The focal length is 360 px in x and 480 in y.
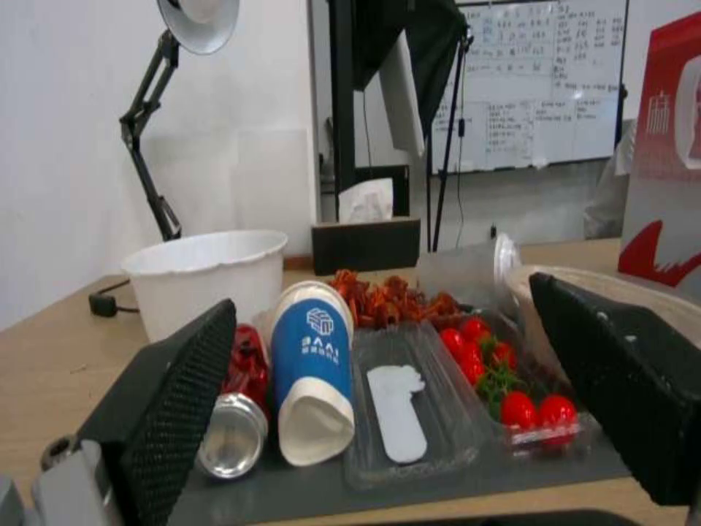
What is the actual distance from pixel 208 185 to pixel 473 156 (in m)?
2.267

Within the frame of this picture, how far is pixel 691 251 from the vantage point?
0.427 meters

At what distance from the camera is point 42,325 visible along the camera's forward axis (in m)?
0.578

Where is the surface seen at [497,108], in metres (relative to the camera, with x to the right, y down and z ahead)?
(1.092, -0.877, 2.566)

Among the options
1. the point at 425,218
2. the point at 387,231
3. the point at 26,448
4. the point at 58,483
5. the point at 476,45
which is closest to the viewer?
the point at 58,483

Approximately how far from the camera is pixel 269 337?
349 millimetres

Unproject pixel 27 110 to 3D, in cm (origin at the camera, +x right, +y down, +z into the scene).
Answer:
(-66.7, -24.9, 73.6)

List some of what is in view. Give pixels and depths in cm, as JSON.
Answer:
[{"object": "bag", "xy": [669, 182], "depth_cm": 45.0}]

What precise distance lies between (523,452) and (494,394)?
2.21 inches

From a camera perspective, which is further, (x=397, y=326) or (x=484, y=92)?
(x=484, y=92)

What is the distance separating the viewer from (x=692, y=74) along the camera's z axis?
0.410m

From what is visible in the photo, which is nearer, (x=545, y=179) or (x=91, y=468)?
(x=91, y=468)

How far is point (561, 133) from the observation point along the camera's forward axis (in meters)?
2.644

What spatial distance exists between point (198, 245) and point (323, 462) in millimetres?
424

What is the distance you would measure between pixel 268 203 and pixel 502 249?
49.9 cm

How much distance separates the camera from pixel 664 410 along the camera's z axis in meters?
0.067

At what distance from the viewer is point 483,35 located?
96.51 inches

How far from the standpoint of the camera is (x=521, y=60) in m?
2.504
